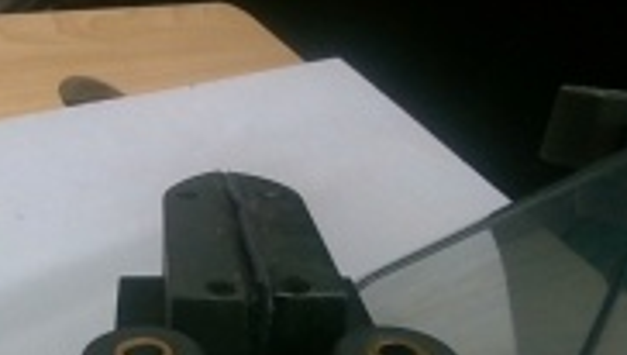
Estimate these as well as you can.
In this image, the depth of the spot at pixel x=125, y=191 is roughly 323 millimetres.
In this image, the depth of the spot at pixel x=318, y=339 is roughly 85 millimetres.
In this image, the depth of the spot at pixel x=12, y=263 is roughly 253 millimetres.
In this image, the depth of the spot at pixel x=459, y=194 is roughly 526 millimetres.
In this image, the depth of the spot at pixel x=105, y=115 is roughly 360 millimetres.
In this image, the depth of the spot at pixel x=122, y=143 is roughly 352 millimetres.
